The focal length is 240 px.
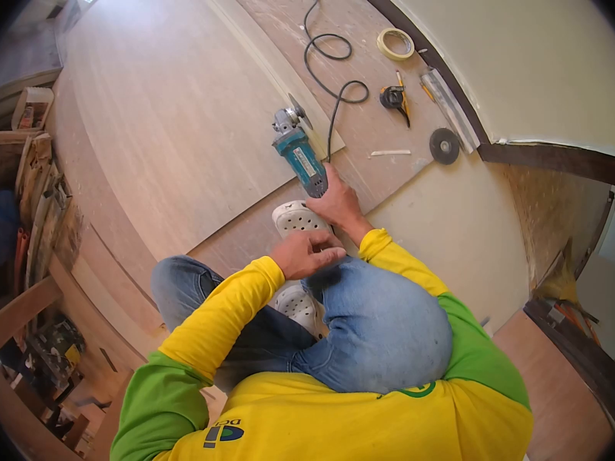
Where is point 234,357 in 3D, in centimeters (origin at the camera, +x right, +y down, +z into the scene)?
(-13.9, 23.8, 38.7)

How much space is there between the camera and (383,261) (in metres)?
0.40

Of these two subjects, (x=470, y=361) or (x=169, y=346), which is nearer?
(x=470, y=361)

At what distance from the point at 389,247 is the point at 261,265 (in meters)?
0.23

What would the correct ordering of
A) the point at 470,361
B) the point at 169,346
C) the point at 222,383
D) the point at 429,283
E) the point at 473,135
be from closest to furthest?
the point at 470,361, the point at 169,346, the point at 429,283, the point at 222,383, the point at 473,135

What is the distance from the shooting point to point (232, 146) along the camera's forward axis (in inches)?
20.53

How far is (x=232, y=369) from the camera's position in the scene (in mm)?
379

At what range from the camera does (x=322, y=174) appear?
482 millimetres

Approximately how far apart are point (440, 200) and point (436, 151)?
5.83 inches

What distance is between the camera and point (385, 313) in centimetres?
20.0

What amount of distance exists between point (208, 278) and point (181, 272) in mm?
53

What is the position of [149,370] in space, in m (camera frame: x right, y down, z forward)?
(-0.204, 0.179, 0.216)

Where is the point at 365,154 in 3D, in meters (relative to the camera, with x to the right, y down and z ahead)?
(0.140, -0.187, 0.552)

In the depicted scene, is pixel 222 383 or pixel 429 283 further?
pixel 222 383

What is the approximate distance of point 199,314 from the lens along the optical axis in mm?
321

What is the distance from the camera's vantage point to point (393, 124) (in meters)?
0.53

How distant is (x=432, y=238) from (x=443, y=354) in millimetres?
551

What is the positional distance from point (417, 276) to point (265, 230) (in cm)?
37.9

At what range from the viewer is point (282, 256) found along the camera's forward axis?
0.37 meters

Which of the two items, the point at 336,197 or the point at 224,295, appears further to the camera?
the point at 336,197

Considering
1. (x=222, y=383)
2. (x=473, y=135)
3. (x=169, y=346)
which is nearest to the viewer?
(x=169, y=346)

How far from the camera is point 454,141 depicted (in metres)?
0.54

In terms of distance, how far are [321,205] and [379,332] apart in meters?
0.33
